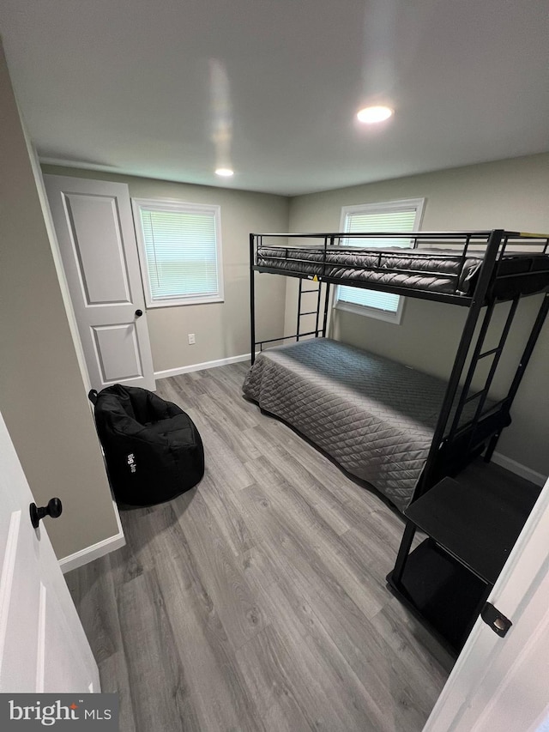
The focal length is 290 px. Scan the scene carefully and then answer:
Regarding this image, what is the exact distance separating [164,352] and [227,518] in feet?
7.66

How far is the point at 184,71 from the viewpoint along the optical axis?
1039 millimetres

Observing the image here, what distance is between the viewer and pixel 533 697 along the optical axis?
53cm

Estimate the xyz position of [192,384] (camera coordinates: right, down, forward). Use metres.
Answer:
(-1.00, 0.22, 3.51)

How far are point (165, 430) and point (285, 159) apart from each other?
7.00ft

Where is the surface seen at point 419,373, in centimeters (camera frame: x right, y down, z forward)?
(131, 7, 259)

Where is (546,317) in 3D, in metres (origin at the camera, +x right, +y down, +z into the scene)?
(1.82, -0.33, 1.92)

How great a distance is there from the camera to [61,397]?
127cm

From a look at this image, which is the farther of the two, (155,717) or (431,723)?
(155,717)

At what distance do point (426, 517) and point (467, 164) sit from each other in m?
2.39

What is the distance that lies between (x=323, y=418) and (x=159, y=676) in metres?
1.66

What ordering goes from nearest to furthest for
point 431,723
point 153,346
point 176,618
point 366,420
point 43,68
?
point 431,723, point 43,68, point 176,618, point 366,420, point 153,346

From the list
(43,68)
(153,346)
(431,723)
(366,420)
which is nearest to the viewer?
(431,723)

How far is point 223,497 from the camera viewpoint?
197cm

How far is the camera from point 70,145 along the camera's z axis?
6.24ft

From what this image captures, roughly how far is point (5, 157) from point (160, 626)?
6.37ft

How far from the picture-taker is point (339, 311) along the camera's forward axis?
3402mm

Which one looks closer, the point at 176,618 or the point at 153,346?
the point at 176,618

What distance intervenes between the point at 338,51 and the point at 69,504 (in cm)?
215

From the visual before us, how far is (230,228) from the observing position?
3.54m

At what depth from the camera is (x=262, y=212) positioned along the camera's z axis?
3695 mm

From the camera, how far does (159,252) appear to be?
3.21 m

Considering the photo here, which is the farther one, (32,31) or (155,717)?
(155,717)
